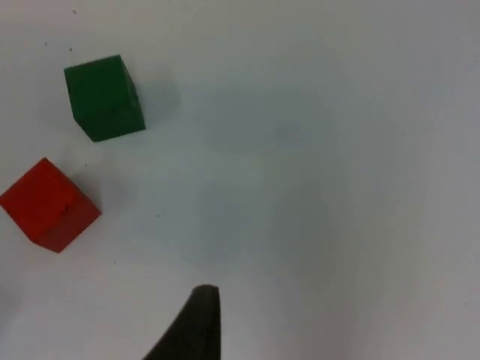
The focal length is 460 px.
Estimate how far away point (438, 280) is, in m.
0.38
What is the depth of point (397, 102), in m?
0.43
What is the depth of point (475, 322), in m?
0.37
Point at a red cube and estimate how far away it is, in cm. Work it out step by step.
Position in the image: (46, 204)
Opposite edges: (21, 178), (76, 236)
Apparent size = sqrt((76 - 21)**2 + (236 - 178)**2) = 80 px
Actual size ~ 6.6 cm
Distance from the camera = focal length * actual size / apparent size = 460 * 6.6 / 80 = 38.0 cm
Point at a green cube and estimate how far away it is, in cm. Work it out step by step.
Position in the image: (103, 99)
Opposite edges: (93, 61), (113, 137)
Apparent size = sqrt((113 - 93)**2 + (137 - 61)**2) = 79 px
Actual size ~ 6.9 cm
Distance from the camera = focal length * actual size / apparent size = 460 * 6.9 / 79 = 40.2 cm
